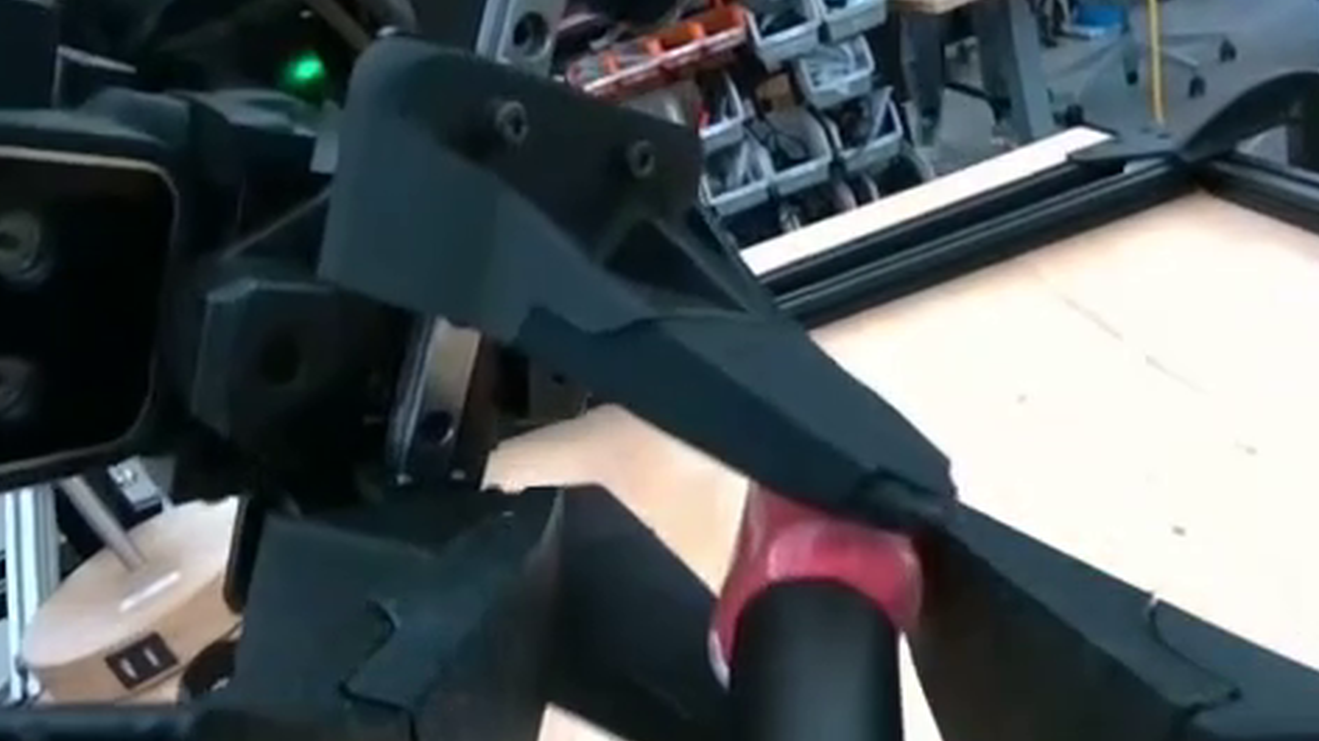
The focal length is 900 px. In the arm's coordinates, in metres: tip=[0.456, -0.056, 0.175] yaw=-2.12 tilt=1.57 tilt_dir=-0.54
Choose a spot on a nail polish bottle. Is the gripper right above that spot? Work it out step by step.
Nail polish bottle: pixel (811, 580)
Spot straight below the gripper: (723, 522)
Error right in the image ≈ 0.008 m
Error up in the image ≈ -0.020 m
Image right, in the arm's axes = (cos(yaw), sin(yaw)) = (cos(-2.12), sin(-2.12)) = (-0.522, -0.853)
Image up, in the arm's axes = (-sin(yaw), cos(yaw)) = (0.853, -0.522)
Move = error right × image right + error up × image up = 0.008 × (-0.522, -0.853) + (-0.020) × (0.853, -0.522) = (-0.021, 0.004) m
Goal = tip + move = (0.456, -0.056) + (-0.021, 0.004) = (0.435, -0.052) m
Distance to move = √((-0.021)² + 0.004²) = 0.021 m
Lined up (within 0.02 m)? 0.021 ≥ 0.02, so no
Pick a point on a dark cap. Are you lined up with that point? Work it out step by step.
Dark cap: pixel (817, 720)
Spot straight below the gripper: (723, 522)
Error right in the image ≈ 0.005 m
Error up in the image ≈ -0.035 m
Image right, in the arm's axes = (cos(yaw), sin(yaw)) = (cos(-2.12), sin(-2.12)) = (-0.522, -0.853)
Image up, in the arm's axes = (-sin(yaw), cos(yaw)) = (0.853, -0.522)
Move = error right × image right + error up × image up = 0.005 × (-0.522, -0.853) + (-0.035) × (0.853, -0.522) = (-0.032, 0.014) m
Goal = tip + move = (0.456, -0.056) + (-0.032, 0.014) = (0.424, -0.042) m
Distance to move = √((-0.032)² + 0.014²) = 0.035 m
Lined up (within 0.02 m)? 0.035 ≥ 0.02, so no
